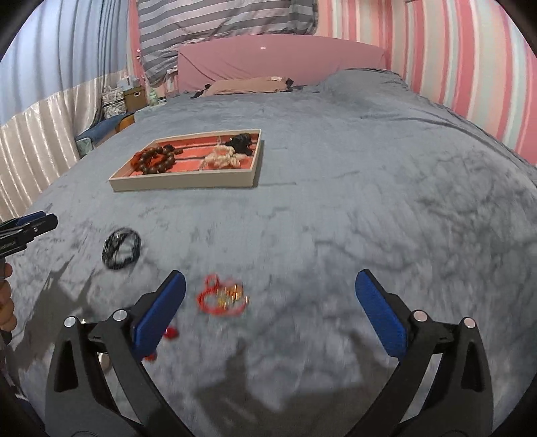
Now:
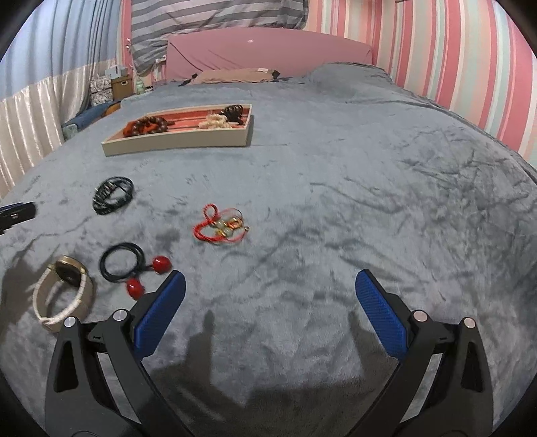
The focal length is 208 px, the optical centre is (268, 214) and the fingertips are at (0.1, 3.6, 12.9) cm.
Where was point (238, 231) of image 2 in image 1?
[238, 301]
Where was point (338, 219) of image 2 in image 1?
[339, 287]
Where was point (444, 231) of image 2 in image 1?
[451, 286]
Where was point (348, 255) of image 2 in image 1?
[344, 327]
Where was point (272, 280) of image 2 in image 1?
[268, 353]
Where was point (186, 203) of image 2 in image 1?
[190, 266]
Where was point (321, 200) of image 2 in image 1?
[325, 266]
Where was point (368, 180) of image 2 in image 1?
[378, 231]
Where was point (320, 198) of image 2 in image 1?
[323, 262]
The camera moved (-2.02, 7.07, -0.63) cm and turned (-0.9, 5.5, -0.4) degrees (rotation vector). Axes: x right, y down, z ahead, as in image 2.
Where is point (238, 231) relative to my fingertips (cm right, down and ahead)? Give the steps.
Same point in image 1: (238, 301)
Lens distortion: too large to triangulate
Depth ≈ 20.6 cm
Right of the camera = (x - centre x) · depth / focal length = (238 - 268) · 20.6 / 208 = -3.0 cm
Down from the camera = (y - centre y) · depth / focal length = (231 - 214) · 20.6 / 208 = 1.7 cm
Offset = (right, down, depth) - fingertips = (-3.0, 1.7, 20.6) - (0.1, 3.6, 12.9) = (-3.1, -1.9, 7.7) cm
Between the fingers? no
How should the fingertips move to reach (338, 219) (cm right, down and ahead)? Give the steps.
Same point in image 1: (339, 287)
Lens distortion: too large to triangulate
Depth ≈ 22.2 cm
Right of the camera ≈ 7.7 cm
Down from the camera ≈ 0.6 cm
Offset = (right, down, depth) - fingertips = (7.7, 0.6, 22.2) - (0.1, 3.6, 12.9) = (7.6, -3.0, 9.3) cm
Between the fingers? no
